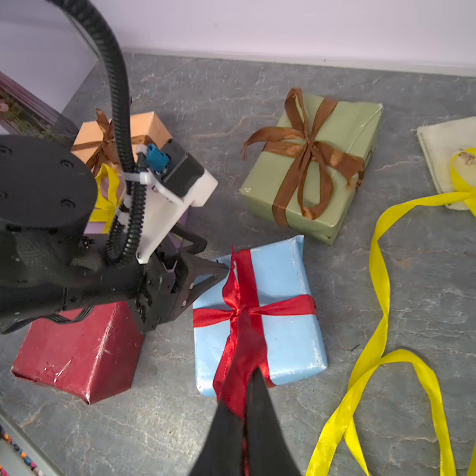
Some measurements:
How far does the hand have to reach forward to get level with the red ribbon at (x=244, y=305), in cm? 15.9 centimeters
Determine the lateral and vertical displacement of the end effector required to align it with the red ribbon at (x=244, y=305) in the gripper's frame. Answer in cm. right: 0.2 centimeters / down: 10.5 centimeters
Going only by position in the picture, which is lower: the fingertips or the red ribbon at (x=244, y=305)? the fingertips
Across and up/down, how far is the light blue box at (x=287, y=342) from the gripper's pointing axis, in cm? right: 4.4 centimeters / down: 12.0 centimeters
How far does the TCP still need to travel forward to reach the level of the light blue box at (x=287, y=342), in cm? 12.7 centimeters
